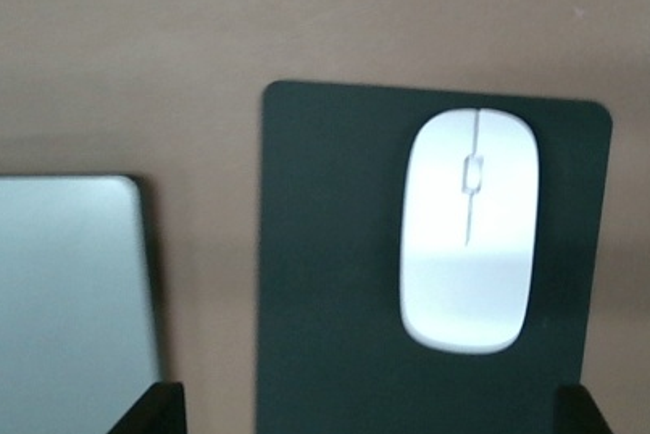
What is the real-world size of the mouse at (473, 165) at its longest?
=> about 11.4 centimeters
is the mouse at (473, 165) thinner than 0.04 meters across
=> no
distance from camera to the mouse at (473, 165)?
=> about 27.3 centimeters
